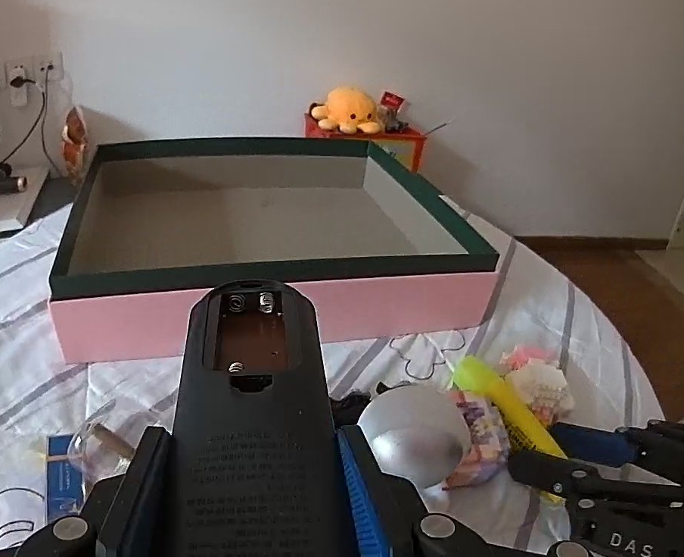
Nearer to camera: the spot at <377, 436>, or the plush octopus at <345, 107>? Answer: The spot at <377, 436>
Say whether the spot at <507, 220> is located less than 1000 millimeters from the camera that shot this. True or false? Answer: False
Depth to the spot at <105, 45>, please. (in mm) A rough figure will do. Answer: About 1064 millimeters
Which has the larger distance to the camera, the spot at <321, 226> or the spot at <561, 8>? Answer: The spot at <561, 8>
